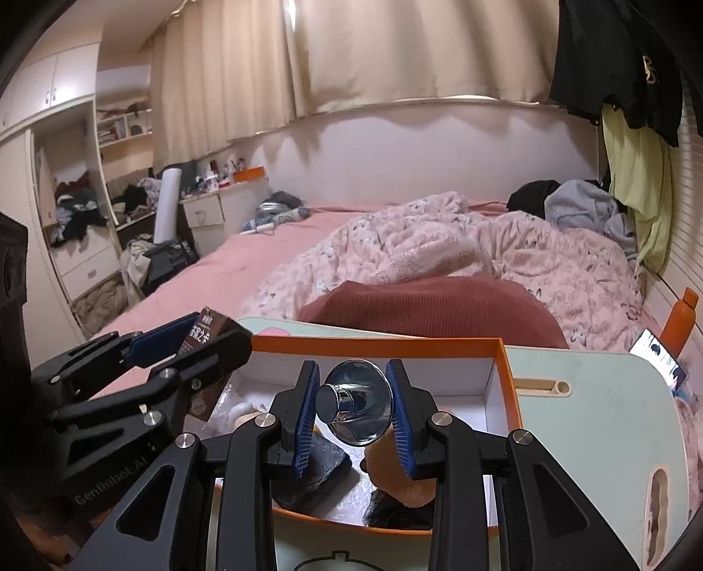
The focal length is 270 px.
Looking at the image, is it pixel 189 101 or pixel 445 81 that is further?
pixel 189 101

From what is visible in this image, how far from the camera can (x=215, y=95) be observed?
1.24 metres

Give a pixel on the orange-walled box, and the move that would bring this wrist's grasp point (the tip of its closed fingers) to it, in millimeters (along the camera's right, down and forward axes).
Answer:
[505,374], offset (99, 12, 20)

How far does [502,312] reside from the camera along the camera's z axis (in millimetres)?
271

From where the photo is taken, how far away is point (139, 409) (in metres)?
0.07

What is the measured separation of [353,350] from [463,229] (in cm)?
67.9

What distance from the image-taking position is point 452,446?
6.5 centimetres

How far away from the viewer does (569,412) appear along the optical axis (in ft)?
0.53

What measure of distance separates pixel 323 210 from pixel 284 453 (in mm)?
1509

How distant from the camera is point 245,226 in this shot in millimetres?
1413

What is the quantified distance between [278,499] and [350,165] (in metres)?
1.44

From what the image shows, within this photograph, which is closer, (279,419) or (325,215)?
(279,419)

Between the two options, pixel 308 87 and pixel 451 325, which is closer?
pixel 451 325

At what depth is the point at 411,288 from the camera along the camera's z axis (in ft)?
1.09

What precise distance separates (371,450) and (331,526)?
4.6 centimetres

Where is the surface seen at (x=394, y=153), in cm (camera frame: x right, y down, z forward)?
(21.4, -71.0, 118.0)

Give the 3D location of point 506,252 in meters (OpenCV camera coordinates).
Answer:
(0.453, -0.135, 0.690)

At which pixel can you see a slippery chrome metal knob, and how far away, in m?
(358,402), 0.102 m

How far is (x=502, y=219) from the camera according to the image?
772 mm
